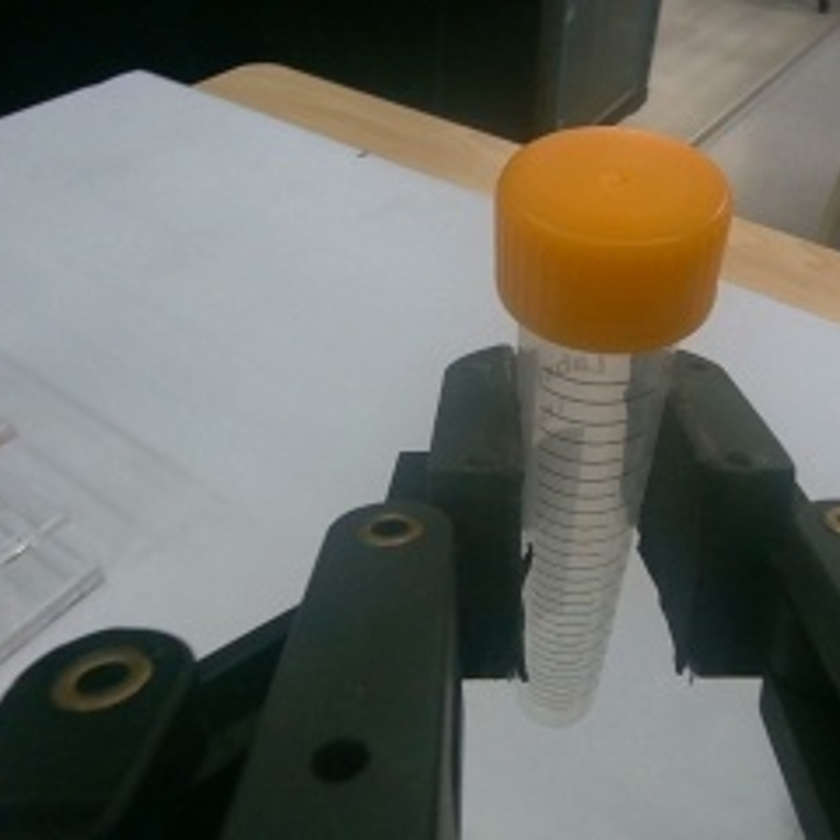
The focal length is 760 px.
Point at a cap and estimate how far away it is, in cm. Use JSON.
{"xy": [610, 197], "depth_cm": 5.9}
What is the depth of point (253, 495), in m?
0.27
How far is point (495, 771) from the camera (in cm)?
20.9
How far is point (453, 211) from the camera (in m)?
0.41
